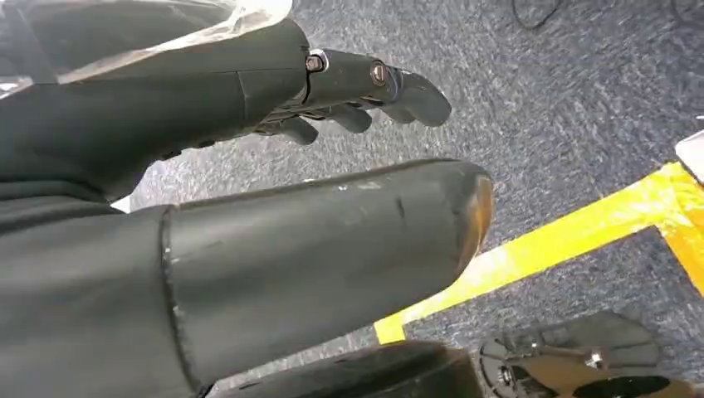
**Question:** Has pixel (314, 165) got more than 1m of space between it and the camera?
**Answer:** No.

